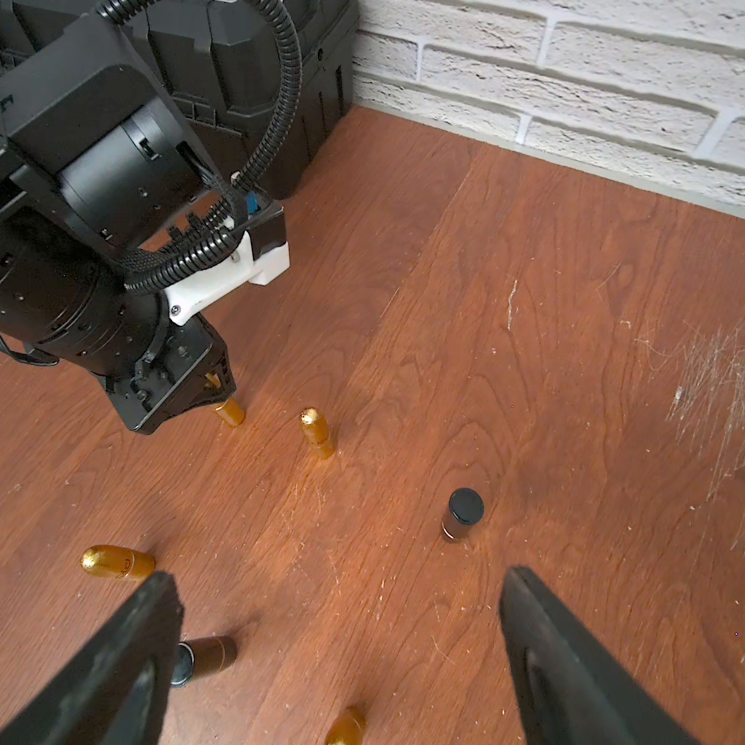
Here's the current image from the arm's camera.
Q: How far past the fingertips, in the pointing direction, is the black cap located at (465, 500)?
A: 0.136 meters
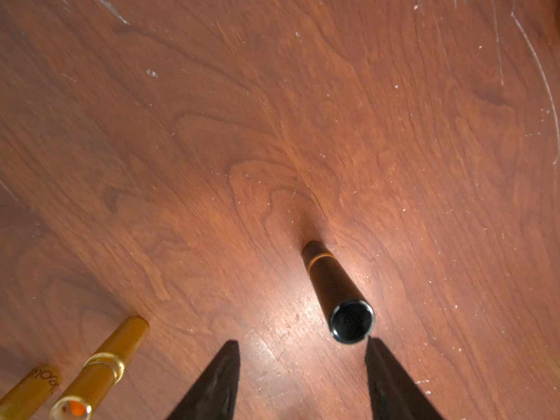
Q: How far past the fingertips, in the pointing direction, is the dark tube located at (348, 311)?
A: 0.011 meters
